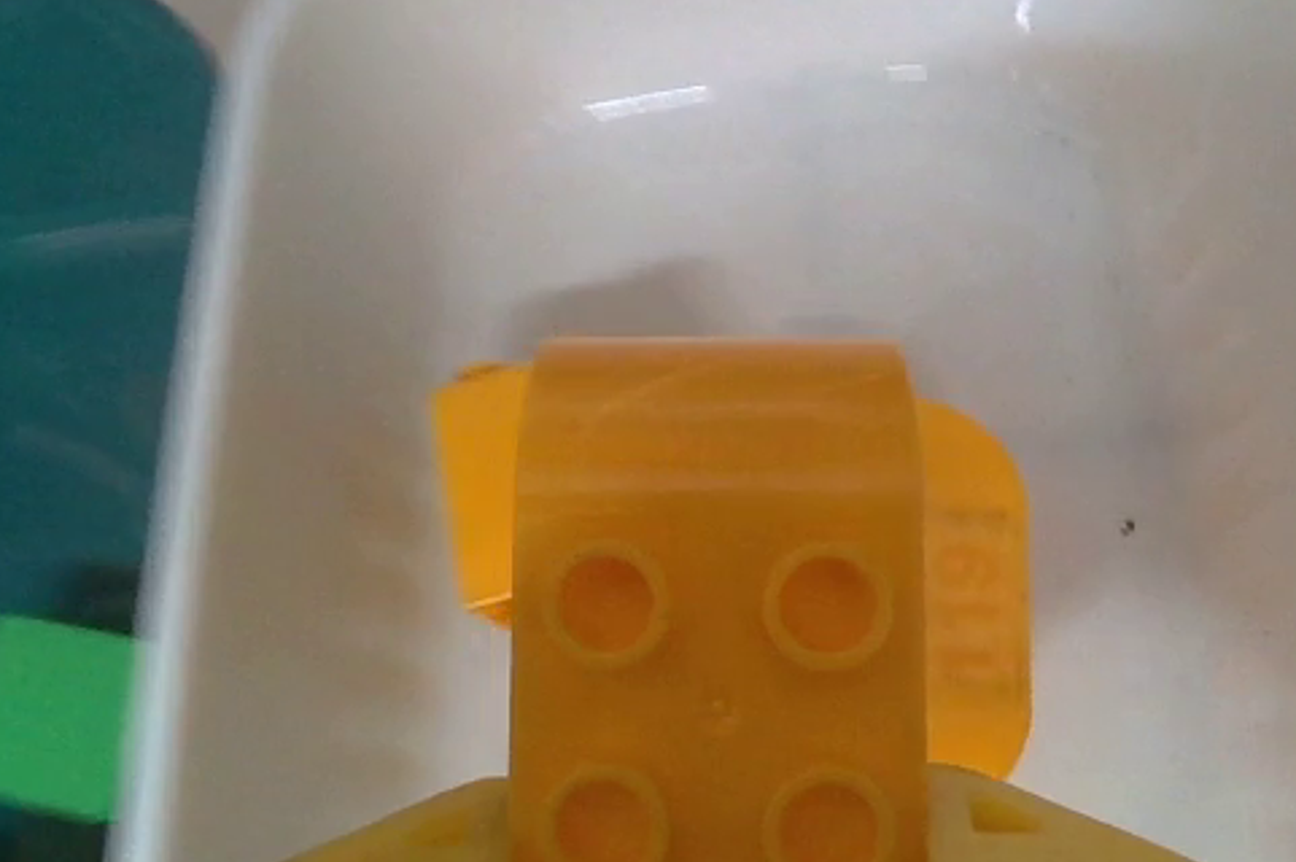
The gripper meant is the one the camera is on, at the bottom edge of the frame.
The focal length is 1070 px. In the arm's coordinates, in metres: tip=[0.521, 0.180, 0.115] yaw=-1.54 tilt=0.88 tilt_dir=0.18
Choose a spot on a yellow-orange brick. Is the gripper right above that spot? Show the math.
Yellow-orange brick: pixel (718, 680)
Where the gripper would land: (712, 840)
Offset right in the image ~ 0.006 m
Offset up in the image ~ 0.008 m
Image right, in the arm's axes = (cos(yaw), sin(yaw)) = (cos(-1.54), sin(-1.54)) = (0.031, -1.000)
Image up, in the arm's axes = (-sin(yaw), cos(yaw)) = (1.000, 0.031)
Move = offset right * image right + offset up * image up = 0.006 * (0.031, -1.000) + 0.008 * (1.000, 0.031) = (0.008, -0.006) m
Target = tip + move = (0.521, 0.180) + (0.008, -0.006) = (0.529, 0.174) m
Distance to move = sqrt(0.008**2 + (-0.006)**2) = 0.010 m
Lined up (within 0.02 m)? 0.010 < 0.02, so yes
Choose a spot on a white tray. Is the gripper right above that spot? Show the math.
White tray: pixel (1176, 195)
Where the gripper would land: (712, 840)
Offset right in the image ~ 0.074 m
Offset up in the image ~ 0.109 m
Image right, in the arm's axes = (cos(yaw), sin(yaw)) = (cos(-1.54), sin(-1.54)) = (0.031, -1.000)
Image up, in the arm's axes = (-sin(yaw), cos(yaw)) = (1.000, 0.031)
Move = offset right * image right + offset up * image up = 0.074 * (0.031, -1.000) + 0.109 * (1.000, 0.031) = (0.111, -0.071) m
Target = tip + move = (0.521, 0.180) + (0.111, -0.071) = (0.632, 0.109) m
Distance to move = sqrt(0.111**2 + (-0.071)**2) = 0.132 m
Lined up (within 0.02 m)? 0.132 >= 0.02, so no
